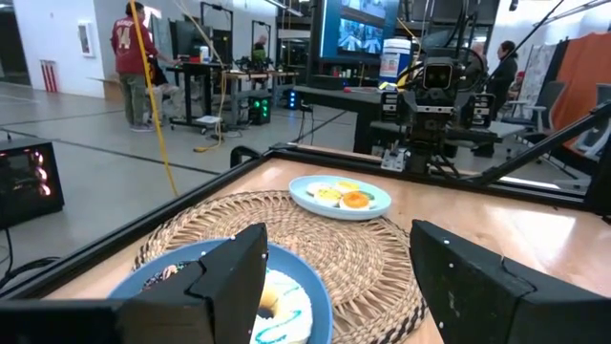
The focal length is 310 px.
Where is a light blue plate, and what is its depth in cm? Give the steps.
Pixel: (298, 186)
Opposite edges: (289, 189), (388, 206)
Apparent size = sqrt((388 - 289)^2 + (206 - 189)^2) = 100 px
True size: about 17.5 cm
Depth = focal length * true size / apparent size = 310 * 17.5 / 100 = 54.2 cm
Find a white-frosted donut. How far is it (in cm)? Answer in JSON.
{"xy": [284, 329], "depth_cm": 24.0}
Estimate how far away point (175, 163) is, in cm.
303.2
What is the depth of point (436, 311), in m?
0.09
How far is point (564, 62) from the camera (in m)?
4.21
